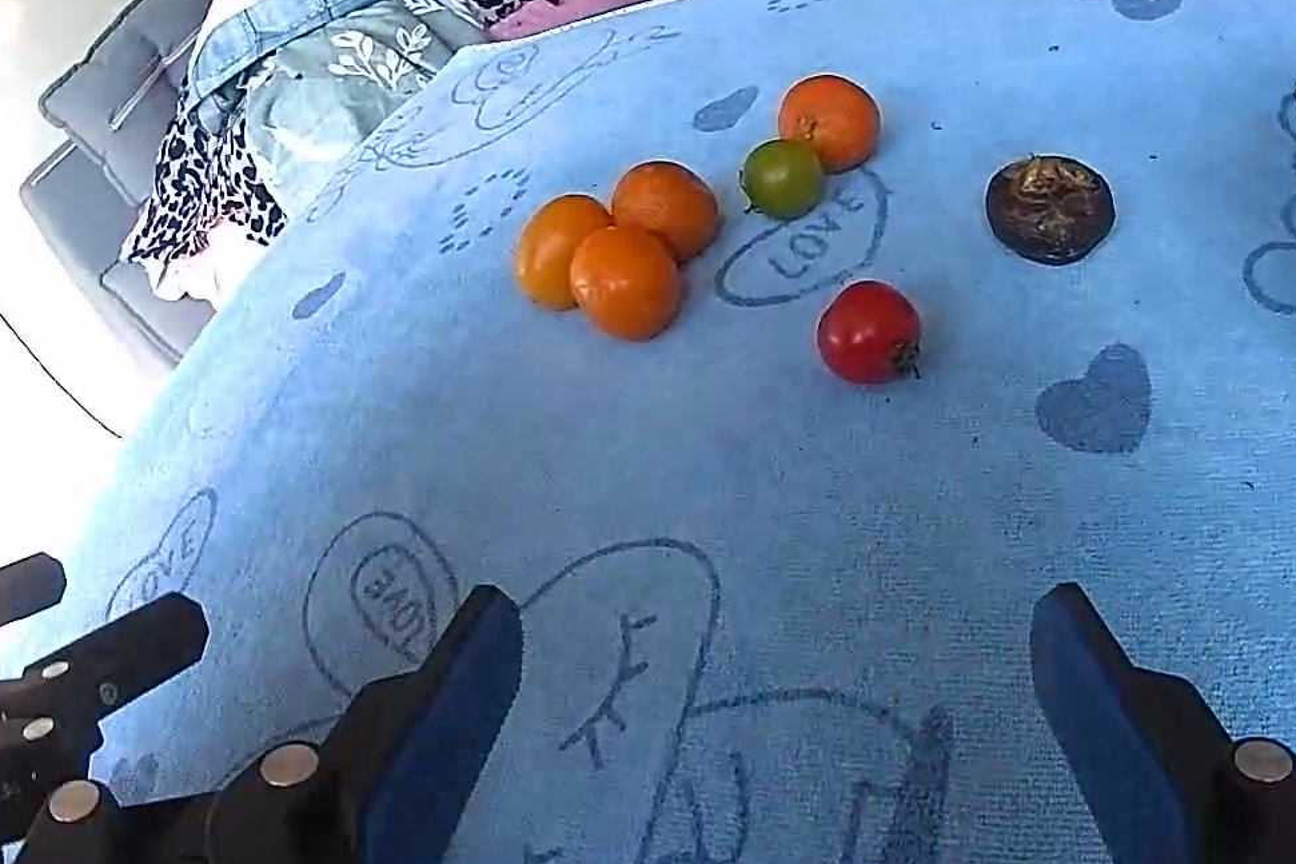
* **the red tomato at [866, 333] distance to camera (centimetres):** 22.0
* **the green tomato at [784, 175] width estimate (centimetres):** 3.0
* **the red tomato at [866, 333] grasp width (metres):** 0.029
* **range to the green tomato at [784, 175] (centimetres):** 28.9
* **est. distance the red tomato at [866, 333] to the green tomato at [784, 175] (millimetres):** 95
